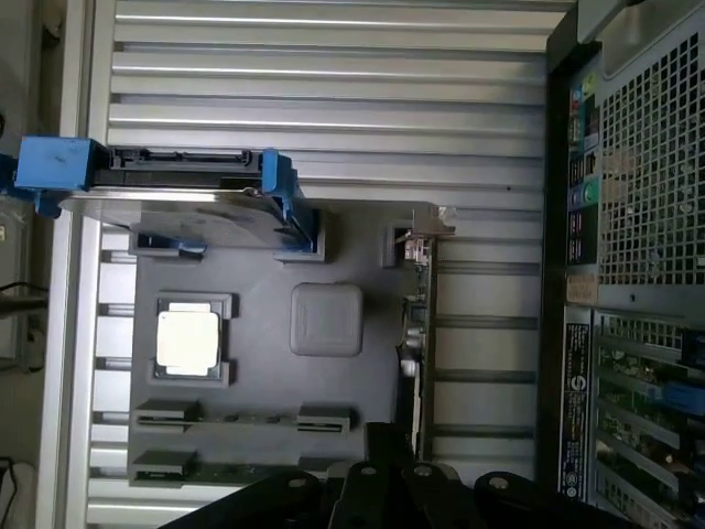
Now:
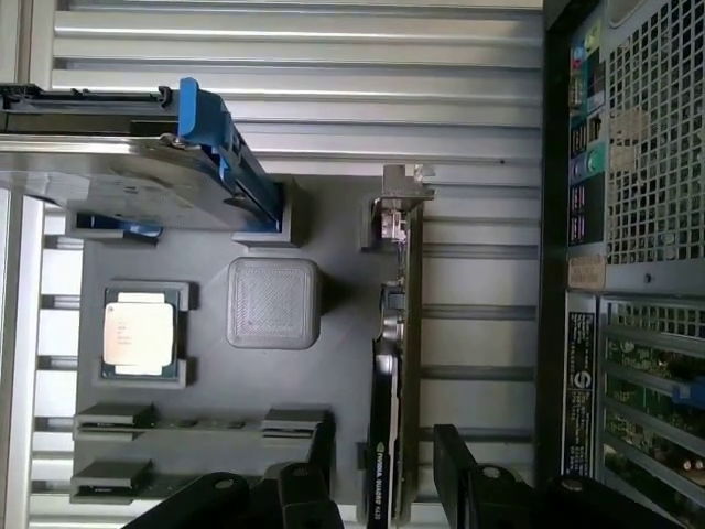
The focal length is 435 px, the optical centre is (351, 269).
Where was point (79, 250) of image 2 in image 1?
[132, 264]
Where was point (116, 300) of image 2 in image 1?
[167, 309]
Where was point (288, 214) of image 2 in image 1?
[322, 237]
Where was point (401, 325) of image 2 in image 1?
[423, 335]
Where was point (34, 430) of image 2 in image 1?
[92, 423]
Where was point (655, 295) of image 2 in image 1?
[640, 312]
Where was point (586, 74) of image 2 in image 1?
[583, 115]
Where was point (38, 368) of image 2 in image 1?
[95, 368]
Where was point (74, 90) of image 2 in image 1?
[176, 153]
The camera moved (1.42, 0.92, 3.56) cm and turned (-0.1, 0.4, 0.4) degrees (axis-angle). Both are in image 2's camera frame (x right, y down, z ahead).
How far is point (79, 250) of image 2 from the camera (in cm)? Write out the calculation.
Match in image 1: (132, 264)
Lens distortion: small
With the camera's turn undone = (132, 264) rotated by (0.1, -0.4, -0.4) degrees = (128, 265)
Disparity in x = 128 − 79 = 49 px
Pixels from centre = 128 − 351 = -223 px
Depth = (focal length × move right − pixels from centre × move ahead) ÷ disparity = (435 × 1.42 − (-223) × 3.56) ÷ 49 = (617.7 − (-793.88)) ÷ 49 = 1411.58 ÷ 49 = 28.8 cm
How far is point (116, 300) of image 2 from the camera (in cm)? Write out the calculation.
Match in image 1: (167, 309)
Lens distortion: small
With the camera's turn undone = (167, 309) rotated by (0.1, -0.4, -0.4) degrees = (164, 310)
Disparity in x = 164 − 116 = 48 px
Pixels from centre = 164 − 351 = -187 px
Depth = (focal length × move right − pixels from centre × move ahead) ÷ disparity = (435 × 1.42 − (-187) × 3.56) ÷ 48 = (617.7 − (-665.72)) ÷ 48 = 1283.42 ÷ 48 = 26.7 cm
